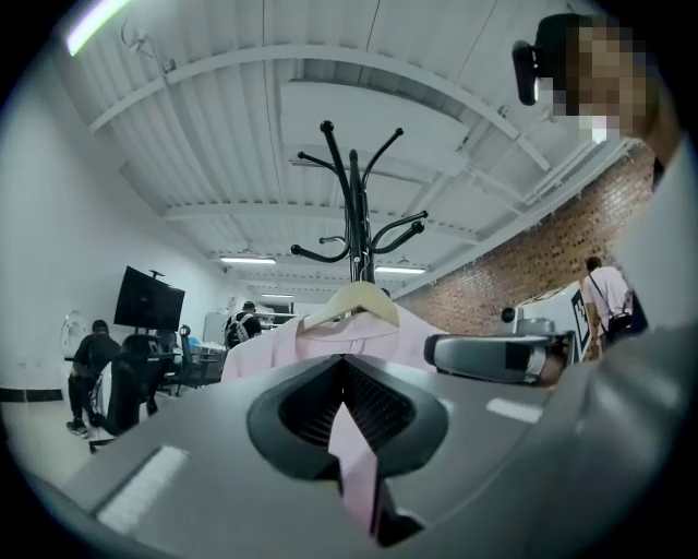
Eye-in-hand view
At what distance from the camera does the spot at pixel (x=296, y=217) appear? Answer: Approx. 2.15 m
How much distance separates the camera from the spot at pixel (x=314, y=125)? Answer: Approx. 0.93 m
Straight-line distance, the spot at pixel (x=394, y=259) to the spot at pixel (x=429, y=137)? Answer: Approx. 2.93 m
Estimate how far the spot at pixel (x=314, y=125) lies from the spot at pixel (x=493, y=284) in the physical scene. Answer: Approx. 3.45 m
